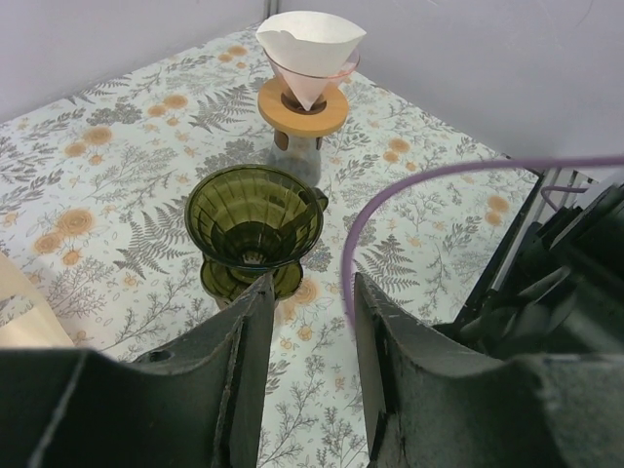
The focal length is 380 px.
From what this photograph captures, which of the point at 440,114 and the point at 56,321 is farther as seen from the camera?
the point at 440,114

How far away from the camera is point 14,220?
1.599 feet

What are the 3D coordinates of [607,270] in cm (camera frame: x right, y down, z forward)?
(17.8, 2.2, 23.2)

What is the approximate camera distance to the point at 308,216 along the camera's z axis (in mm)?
316

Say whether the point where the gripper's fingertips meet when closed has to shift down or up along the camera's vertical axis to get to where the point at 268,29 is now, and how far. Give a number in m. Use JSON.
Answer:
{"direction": "up", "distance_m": 0.244}

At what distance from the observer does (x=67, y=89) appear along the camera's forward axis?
641 mm

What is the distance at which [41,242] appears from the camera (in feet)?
1.563

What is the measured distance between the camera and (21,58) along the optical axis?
22.20 inches

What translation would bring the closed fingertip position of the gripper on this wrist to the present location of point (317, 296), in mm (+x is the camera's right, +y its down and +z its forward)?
(1, 60, 347)

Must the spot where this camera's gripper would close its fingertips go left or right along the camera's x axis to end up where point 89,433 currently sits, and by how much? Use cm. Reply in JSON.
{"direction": "left", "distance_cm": 1.9}

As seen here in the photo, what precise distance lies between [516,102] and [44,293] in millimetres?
831

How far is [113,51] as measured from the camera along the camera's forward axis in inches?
26.31

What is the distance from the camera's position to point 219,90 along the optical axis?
715 millimetres

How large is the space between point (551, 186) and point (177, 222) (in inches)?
25.98

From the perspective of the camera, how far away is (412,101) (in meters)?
0.858

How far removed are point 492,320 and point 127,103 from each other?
25.78 inches

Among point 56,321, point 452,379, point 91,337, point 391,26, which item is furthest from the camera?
point 391,26

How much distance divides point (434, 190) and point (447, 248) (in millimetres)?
118

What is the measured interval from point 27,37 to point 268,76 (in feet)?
1.279

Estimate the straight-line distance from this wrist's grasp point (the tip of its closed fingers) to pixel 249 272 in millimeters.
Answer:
145

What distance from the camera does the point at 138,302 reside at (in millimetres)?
452

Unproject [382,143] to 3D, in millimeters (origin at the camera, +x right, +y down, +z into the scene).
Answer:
(119, -168, 701)

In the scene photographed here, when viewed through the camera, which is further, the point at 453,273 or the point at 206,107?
the point at 206,107

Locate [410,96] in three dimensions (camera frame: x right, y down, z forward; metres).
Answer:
(0.209, -0.312, 0.855)

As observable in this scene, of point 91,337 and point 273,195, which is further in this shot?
point 91,337

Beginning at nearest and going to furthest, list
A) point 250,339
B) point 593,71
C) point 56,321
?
point 250,339 < point 56,321 < point 593,71

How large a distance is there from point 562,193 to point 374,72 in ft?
1.539
